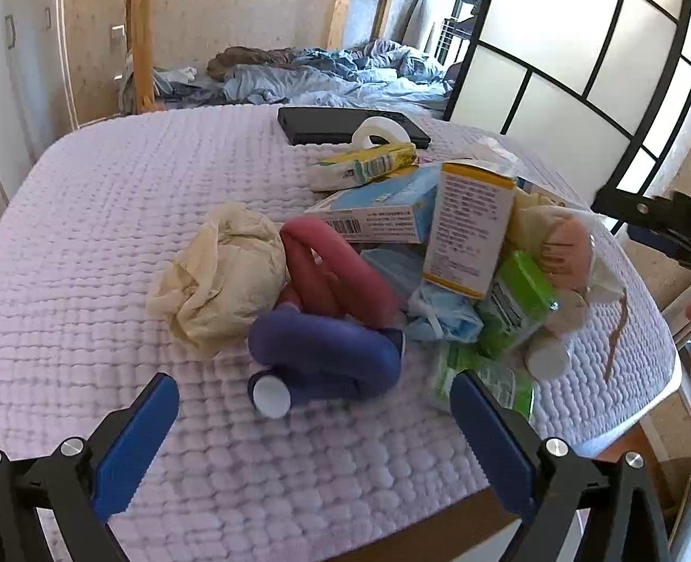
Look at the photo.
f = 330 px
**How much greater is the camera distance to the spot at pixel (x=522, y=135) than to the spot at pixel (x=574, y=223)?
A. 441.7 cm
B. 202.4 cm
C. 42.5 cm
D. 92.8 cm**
D

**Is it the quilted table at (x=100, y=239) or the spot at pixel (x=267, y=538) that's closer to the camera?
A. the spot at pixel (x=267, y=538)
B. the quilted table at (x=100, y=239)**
A

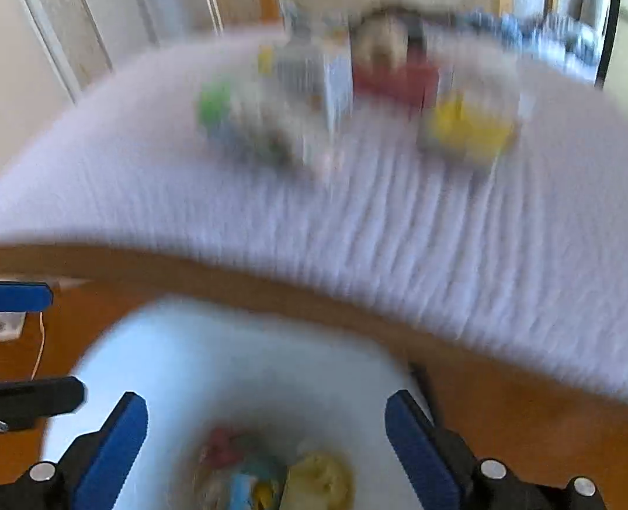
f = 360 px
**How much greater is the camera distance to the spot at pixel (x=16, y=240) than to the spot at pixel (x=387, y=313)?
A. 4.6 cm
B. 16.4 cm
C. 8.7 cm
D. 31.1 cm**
A

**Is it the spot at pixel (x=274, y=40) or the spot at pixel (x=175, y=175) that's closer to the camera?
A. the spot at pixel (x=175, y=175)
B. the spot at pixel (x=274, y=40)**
A

